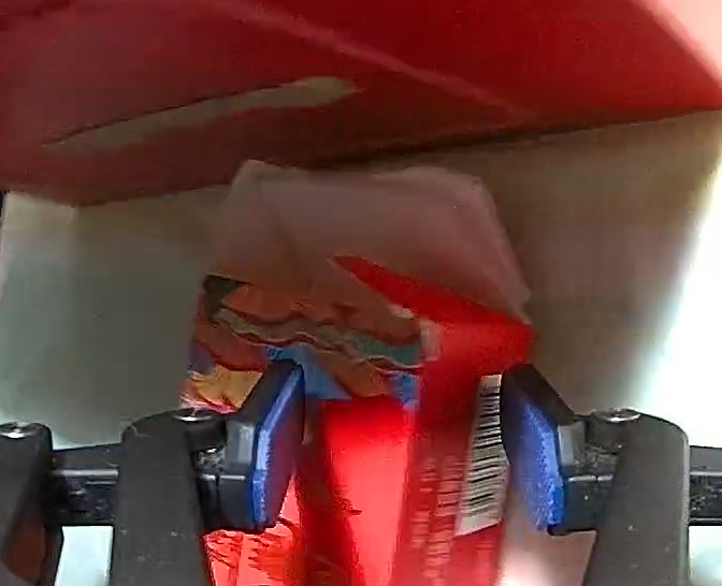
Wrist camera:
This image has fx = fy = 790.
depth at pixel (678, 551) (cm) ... 7
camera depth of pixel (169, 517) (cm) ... 8
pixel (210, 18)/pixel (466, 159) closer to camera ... pixel (210, 18)
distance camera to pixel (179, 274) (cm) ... 29
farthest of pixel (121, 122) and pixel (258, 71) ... pixel (121, 122)
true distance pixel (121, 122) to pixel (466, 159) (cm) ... 9
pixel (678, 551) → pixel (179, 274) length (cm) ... 25
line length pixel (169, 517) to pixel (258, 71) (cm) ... 11
